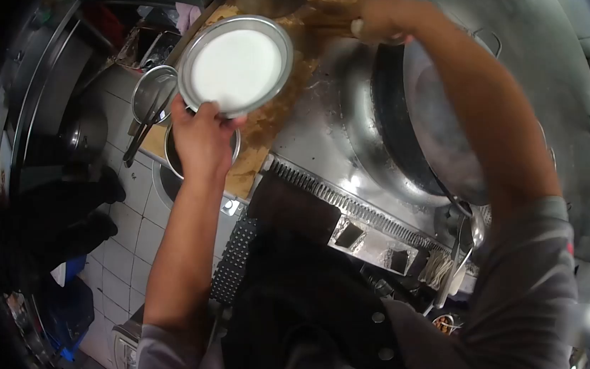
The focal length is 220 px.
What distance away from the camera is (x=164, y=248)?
23.2 cm

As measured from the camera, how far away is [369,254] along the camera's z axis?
1.576 feet

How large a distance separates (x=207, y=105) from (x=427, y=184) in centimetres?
46.5

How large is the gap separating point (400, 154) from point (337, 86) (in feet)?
0.728

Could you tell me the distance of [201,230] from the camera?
0.244 meters

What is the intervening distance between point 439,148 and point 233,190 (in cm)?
42.4

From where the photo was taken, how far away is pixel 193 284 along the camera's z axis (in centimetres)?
23.4

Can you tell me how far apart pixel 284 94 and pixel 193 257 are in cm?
35.2

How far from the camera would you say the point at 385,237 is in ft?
1.680

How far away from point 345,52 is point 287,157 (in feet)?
1.017

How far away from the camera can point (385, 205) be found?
538 mm

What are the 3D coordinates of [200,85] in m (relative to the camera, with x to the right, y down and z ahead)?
(-0.143, -0.146, 0.281)

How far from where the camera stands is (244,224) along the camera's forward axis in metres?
1.213

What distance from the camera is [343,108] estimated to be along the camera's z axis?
19.78 inches

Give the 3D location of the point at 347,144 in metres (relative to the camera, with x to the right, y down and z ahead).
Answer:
(0.127, -0.097, 0.515)

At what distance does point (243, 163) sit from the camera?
436 mm

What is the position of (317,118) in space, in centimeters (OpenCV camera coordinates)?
(5.1, -15.6, 49.8)
